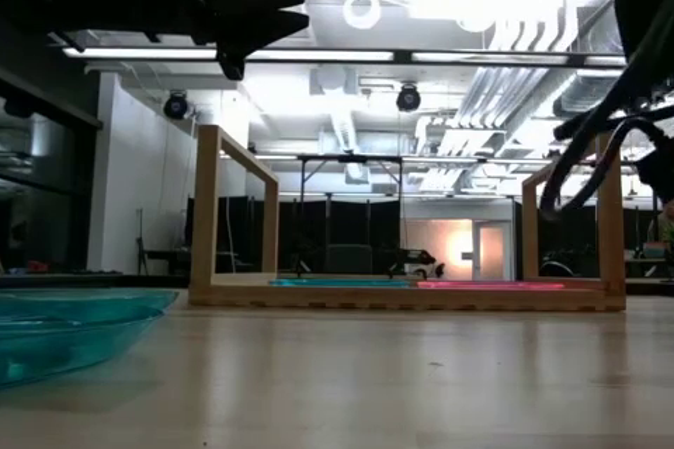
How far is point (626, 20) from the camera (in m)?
0.210
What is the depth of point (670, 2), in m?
0.193
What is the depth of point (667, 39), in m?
0.198
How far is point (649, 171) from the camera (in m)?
0.263
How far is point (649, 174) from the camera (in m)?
0.263
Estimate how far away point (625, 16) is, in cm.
21.0
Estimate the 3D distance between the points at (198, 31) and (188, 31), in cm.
0.9
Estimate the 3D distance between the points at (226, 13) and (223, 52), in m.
0.073
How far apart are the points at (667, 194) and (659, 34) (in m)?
0.112
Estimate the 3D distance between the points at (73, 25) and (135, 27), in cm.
5.2
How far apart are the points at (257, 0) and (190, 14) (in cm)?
6.0
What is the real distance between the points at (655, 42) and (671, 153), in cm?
7.6
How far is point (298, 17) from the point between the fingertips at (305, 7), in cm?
1.7
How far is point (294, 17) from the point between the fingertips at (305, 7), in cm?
1.9
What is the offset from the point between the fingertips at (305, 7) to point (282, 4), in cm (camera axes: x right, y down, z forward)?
-1.6, 0.7, -2.0
